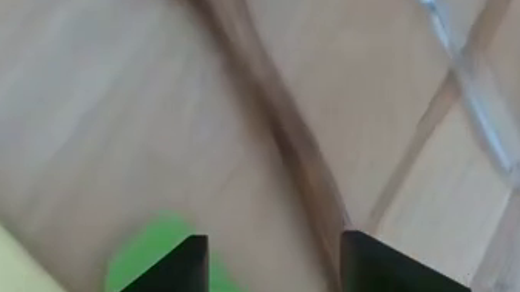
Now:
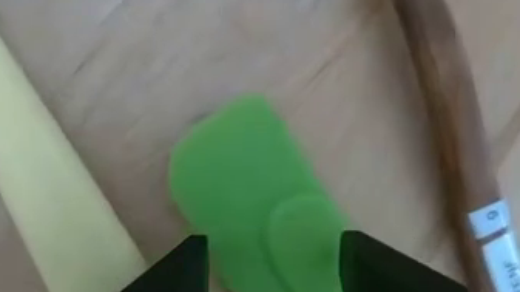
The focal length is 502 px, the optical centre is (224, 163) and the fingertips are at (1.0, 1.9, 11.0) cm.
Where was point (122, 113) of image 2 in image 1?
[69, 231]
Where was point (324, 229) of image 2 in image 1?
out of view
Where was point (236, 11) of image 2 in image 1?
[151, 147]
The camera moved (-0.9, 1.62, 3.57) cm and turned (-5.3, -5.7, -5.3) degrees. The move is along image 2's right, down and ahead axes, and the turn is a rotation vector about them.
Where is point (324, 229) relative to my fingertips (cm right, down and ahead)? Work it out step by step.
Same point in image 1: out of view, so can't triangulate
Estimated depth ≈ 11.9 cm
Right of the camera = (x − centre x) × depth / focal length = (324 − 224) × 11.9 / 502 = 2.4 cm
Down from the camera = (y − centre y) × depth / focal length = (229 − 163) × 11.9 / 502 = 1.6 cm
Offset = (right, down, depth) − fingertips = (2.4, 1.6, 11.9) − (1.0, 1.9, 11.0) = (1.4, -0.3, 0.9) cm
Between the fingers? maybe
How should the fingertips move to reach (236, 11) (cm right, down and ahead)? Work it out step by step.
Same point in image 1: (151, 147)
Lens distortion: small
With the camera's turn undone = (151, 147) rotated by (5.3, 5.7, 5.3) degrees = (205, 96)
Parallax in y = 96 − 11 = 85 px
Pixels from centre = 96 − 163 = -67 px
Depth = (focal length × move down − pixels from centre × move ahead) / parallax = (502 × 1.62 − (-67) × 3.57) / 85 = (813.24 − (-239.19)) / 85 = 1052.43 / 85 = 12.4 cm
Right of the camera = (x − centre x) × depth / focal length = (236 − 224) × 12.4 / 502 = 0.3 cm
Down from the camera = (y − centre y) × depth / focal length = (11 − 163) × 12.4 / 502 = -3.8 cm
Offset = (right, down, depth) − fingertips = (0.3, -3.8, 12.4) − (1.0, 1.9, 11.0) = (-0.7, -5.7, 1.4) cm
Between the fingers? no
